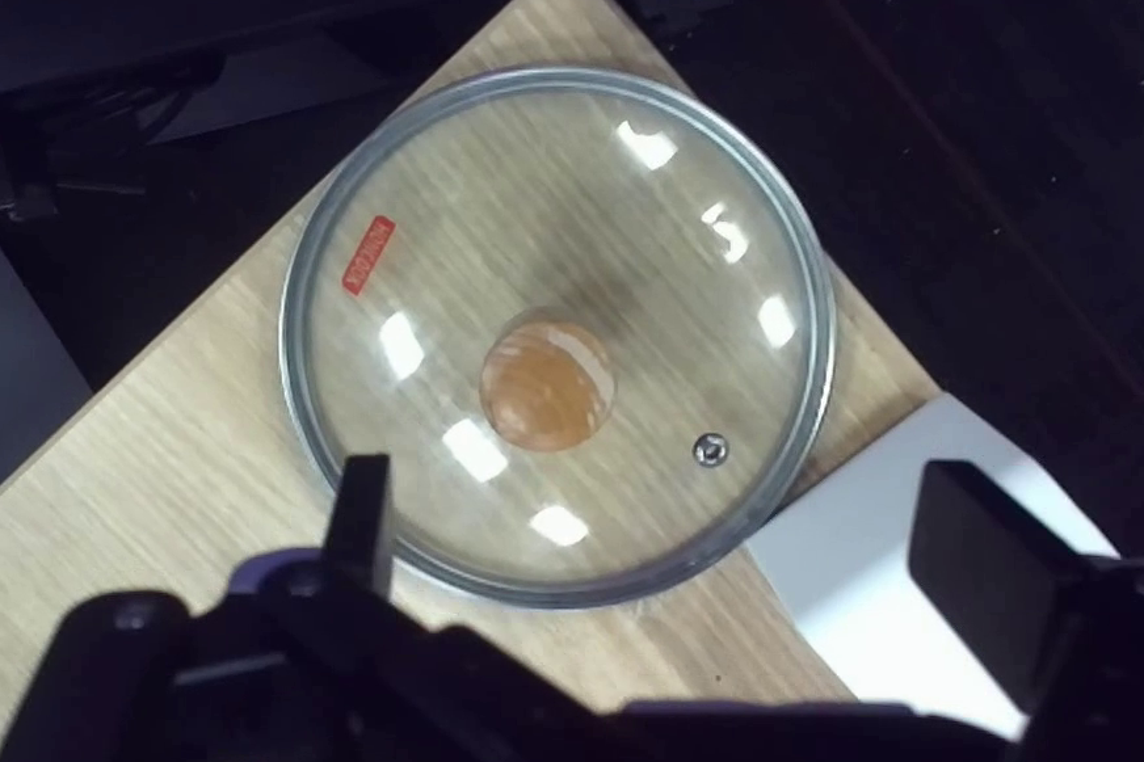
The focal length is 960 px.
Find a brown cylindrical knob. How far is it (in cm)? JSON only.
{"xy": [547, 373], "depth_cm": 25.8}
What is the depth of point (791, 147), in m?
1.127
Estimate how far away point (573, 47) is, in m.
0.300
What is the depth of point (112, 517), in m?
0.344
